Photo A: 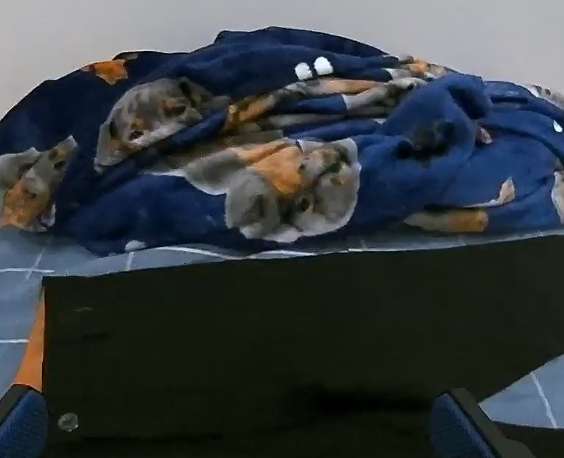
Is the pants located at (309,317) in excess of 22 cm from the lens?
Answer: Yes.
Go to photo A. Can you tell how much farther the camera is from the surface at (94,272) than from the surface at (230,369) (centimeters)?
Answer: 10.8 cm.
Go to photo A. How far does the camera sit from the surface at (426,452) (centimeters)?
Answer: 26.7 cm.
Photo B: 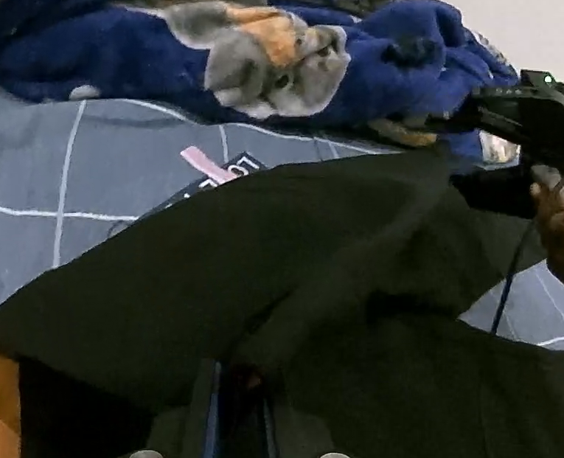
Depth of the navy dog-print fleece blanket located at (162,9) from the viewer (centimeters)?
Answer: 33.1 cm.
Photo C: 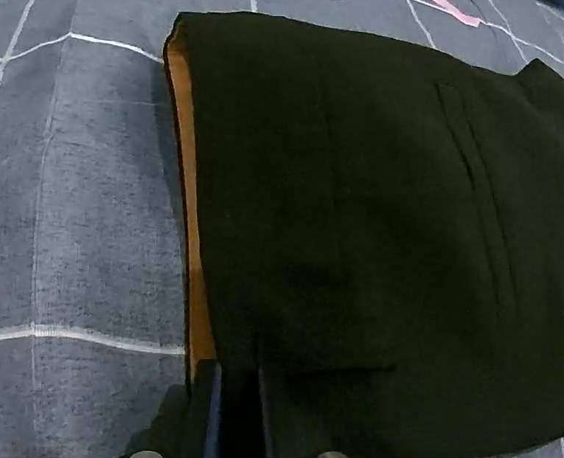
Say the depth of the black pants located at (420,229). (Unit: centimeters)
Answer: 15.6 cm.
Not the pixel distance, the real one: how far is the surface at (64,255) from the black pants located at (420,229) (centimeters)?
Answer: 11.9 cm.
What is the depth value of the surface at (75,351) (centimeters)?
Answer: 11.6 cm.
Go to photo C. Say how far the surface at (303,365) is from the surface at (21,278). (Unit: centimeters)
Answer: 8.9 cm.
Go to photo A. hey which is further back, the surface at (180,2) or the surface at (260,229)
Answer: The surface at (180,2).
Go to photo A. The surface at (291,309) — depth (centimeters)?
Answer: 37.4 cm.
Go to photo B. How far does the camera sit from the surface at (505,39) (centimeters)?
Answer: 70.5 cm.
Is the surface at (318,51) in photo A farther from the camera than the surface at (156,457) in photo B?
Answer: Yes.
